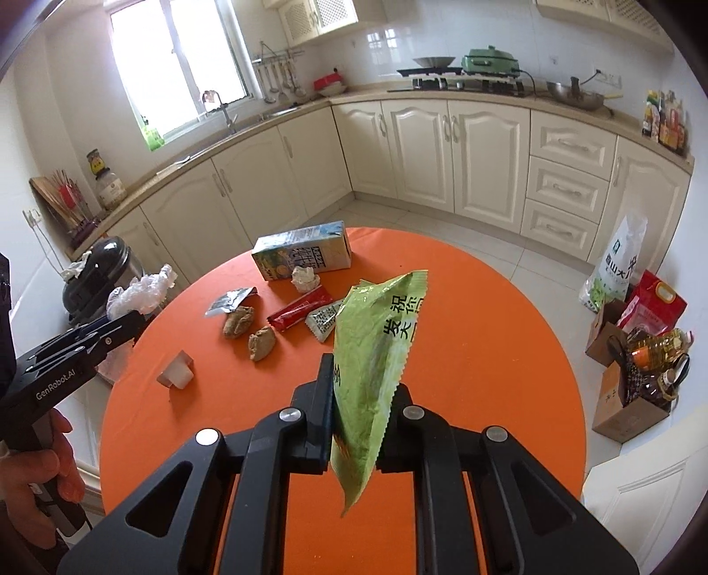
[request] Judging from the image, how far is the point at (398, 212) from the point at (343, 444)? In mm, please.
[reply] 1835
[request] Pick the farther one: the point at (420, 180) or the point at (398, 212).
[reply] point at (398, 212)
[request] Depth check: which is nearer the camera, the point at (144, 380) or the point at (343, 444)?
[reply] point at (343, 444)
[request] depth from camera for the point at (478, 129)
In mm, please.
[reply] 1032
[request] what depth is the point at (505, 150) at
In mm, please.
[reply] 1002
